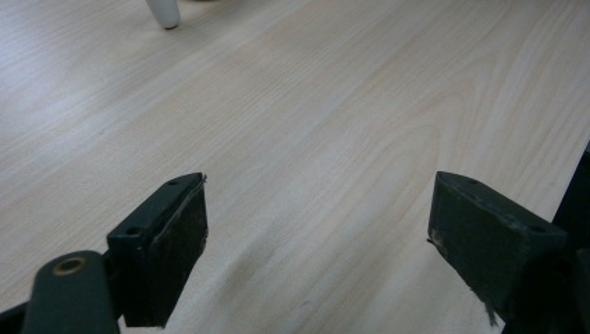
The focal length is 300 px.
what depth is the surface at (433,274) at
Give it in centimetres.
11.8
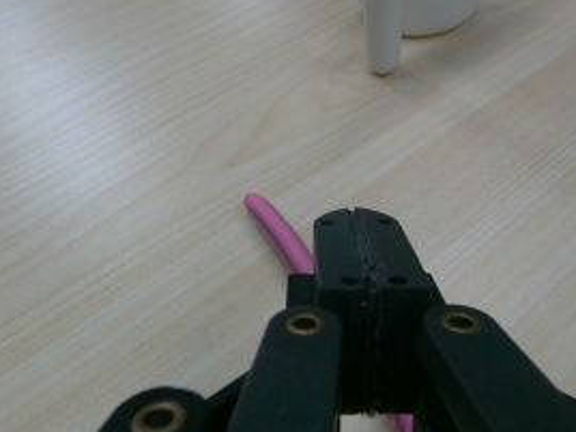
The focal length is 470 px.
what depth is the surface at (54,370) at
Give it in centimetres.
16.5
